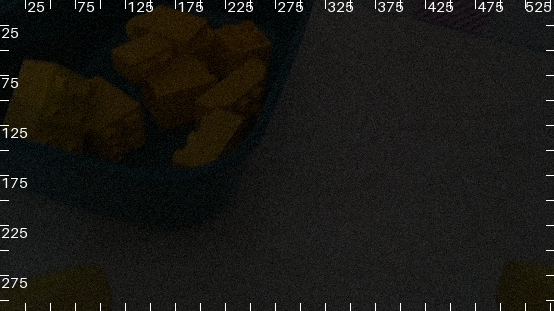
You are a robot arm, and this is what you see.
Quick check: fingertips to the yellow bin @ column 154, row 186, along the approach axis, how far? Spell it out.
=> Seven centimetres
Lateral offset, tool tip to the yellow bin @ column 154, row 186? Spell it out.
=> Left: six centimetres
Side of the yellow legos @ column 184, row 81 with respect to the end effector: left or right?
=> Left
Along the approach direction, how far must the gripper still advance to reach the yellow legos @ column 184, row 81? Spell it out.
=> Seventeen centimetres
